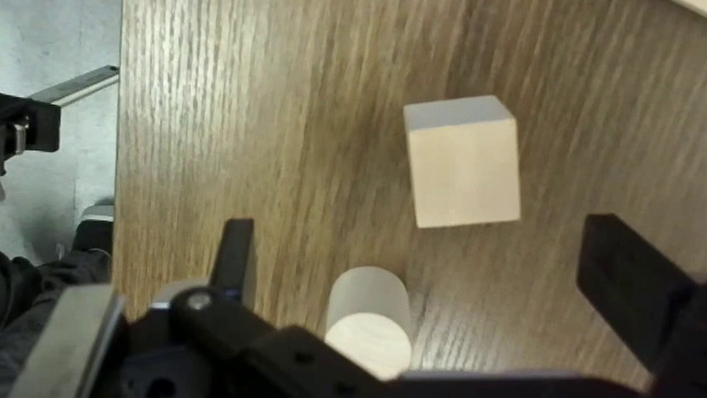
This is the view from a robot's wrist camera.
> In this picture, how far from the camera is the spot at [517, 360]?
23.4 cm
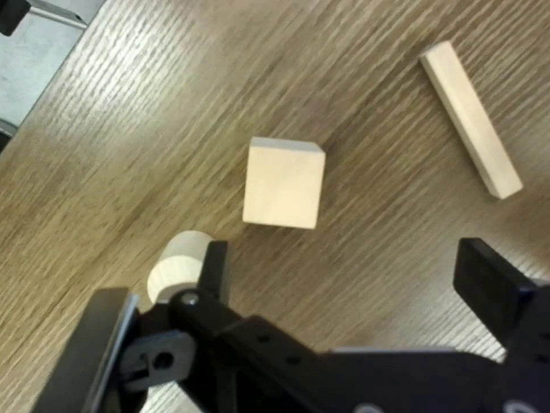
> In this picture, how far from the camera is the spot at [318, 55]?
17.9 cm
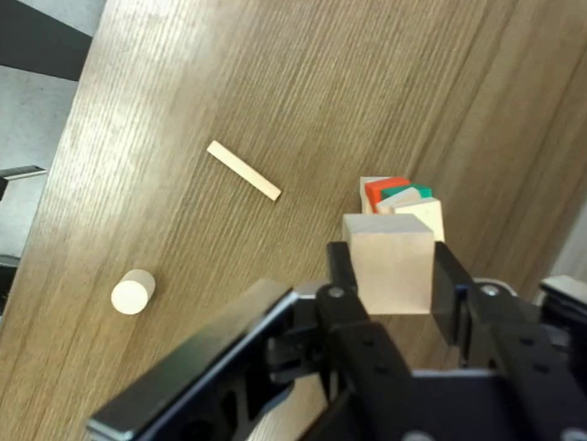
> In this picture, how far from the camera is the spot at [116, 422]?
7.9 cm
